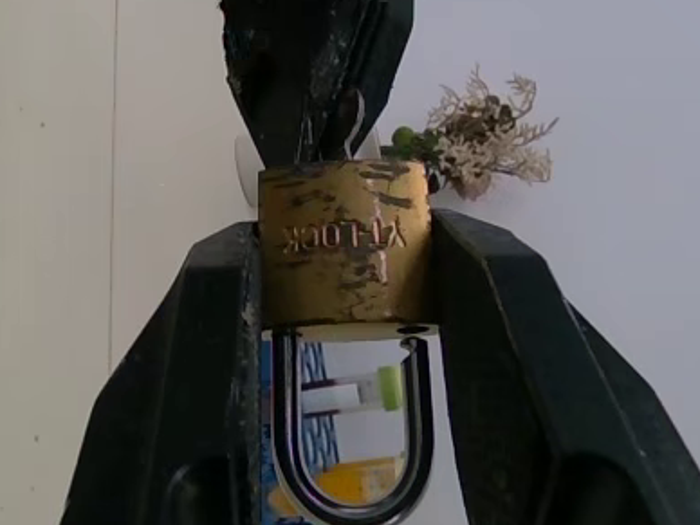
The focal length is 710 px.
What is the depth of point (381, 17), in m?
0.118
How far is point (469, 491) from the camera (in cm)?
7.7
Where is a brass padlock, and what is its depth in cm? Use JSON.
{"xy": [345, 248], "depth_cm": 9.3}
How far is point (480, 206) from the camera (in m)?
0.717
